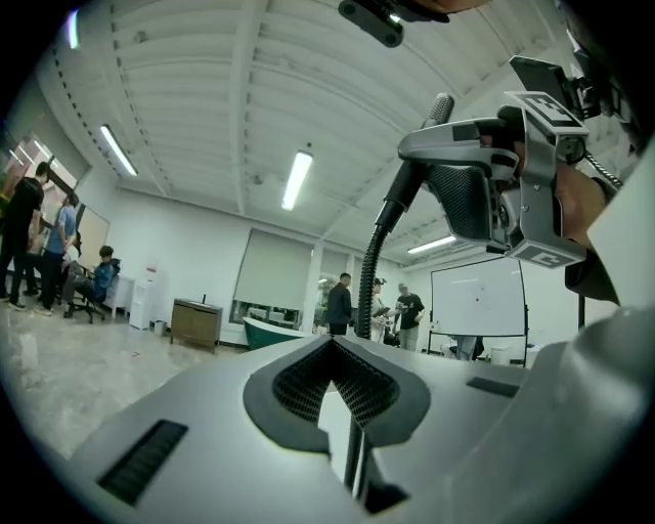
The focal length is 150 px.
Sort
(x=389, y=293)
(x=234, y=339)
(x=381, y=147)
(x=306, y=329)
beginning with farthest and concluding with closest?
(x=389, y=293) > (x=306, y=329) > (x=234, y=339) > (x=381, y=147)

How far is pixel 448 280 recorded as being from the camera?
1767 millimetres

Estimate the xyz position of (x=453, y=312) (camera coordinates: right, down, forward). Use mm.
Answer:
(1560, 663, 1593)

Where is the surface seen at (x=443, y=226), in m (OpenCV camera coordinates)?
(2.161, -0.645, 2.533)

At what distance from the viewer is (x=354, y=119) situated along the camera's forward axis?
1256 millimetres

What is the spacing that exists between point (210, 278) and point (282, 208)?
2.05 m

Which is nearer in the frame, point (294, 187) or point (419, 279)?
point (294, 187)

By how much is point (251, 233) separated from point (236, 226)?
357mm

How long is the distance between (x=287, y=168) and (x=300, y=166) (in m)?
0.59

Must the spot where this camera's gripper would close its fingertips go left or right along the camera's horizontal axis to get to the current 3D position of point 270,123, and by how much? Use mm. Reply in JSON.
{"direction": "left", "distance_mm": 679}

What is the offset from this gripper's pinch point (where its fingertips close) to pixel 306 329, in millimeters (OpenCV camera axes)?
(-535, 1463, 3103)

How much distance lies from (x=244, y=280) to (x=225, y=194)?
1.79 metres

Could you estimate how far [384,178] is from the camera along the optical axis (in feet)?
5.91

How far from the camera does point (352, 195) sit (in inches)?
96.58

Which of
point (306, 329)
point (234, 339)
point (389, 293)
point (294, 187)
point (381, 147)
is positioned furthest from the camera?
point (389, 293)

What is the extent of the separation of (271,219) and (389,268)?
3553 millimetres

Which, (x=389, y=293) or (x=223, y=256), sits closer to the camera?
(x=223, y=256)

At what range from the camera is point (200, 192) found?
2500 mm

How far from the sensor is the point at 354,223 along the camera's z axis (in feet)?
10.67

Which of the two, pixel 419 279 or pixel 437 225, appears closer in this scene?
pixel 437 225

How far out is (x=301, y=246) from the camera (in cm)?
365.1

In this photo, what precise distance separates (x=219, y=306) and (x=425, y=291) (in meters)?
5.29

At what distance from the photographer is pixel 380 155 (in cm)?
164.4

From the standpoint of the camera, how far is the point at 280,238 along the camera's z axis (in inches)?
135.99

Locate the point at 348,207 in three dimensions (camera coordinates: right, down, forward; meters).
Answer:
(0.315, -0.932, 2.607)

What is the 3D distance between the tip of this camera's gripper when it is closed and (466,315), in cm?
219.6

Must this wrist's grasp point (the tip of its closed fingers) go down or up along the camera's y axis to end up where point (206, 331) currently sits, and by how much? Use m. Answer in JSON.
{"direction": "down", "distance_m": 1.040}
